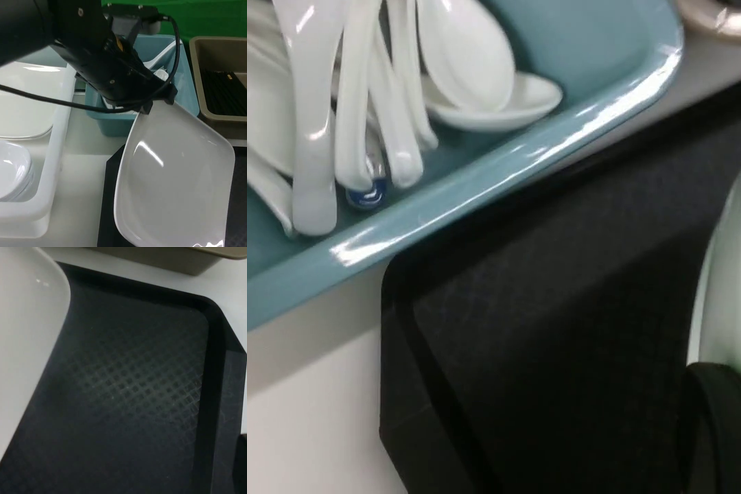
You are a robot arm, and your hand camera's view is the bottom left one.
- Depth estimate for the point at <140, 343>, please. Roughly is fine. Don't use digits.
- Three hundred fifty-eight millimetres
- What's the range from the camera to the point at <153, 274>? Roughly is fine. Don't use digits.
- Three hundred eighty-seven millimetres
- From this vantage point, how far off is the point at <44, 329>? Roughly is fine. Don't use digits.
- Three hundred forty-seven millimetres
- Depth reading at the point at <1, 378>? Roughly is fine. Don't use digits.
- Three hundred thirty millimetres
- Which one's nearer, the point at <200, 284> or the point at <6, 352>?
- The point at <6, 352>
